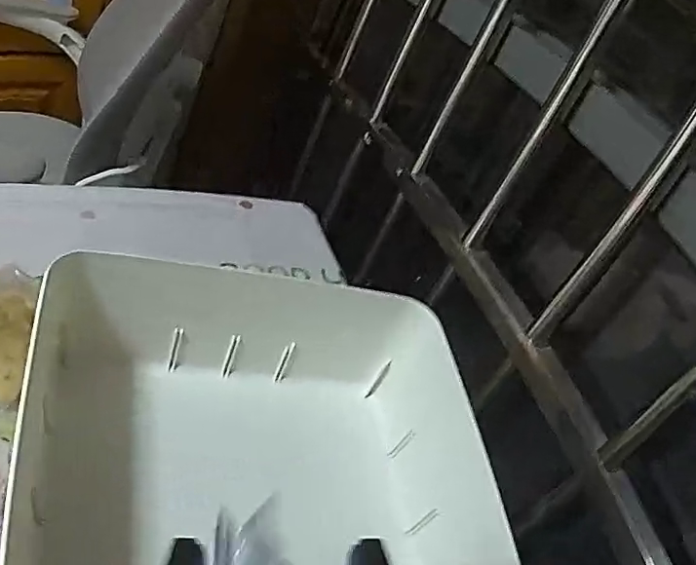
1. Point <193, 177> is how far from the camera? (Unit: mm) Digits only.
975
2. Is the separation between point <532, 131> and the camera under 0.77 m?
yes
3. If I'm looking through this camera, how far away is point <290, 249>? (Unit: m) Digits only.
0.552
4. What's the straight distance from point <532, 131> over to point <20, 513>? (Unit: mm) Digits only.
461
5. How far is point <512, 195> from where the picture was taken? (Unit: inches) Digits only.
20.5
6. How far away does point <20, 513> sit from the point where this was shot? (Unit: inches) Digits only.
8.5
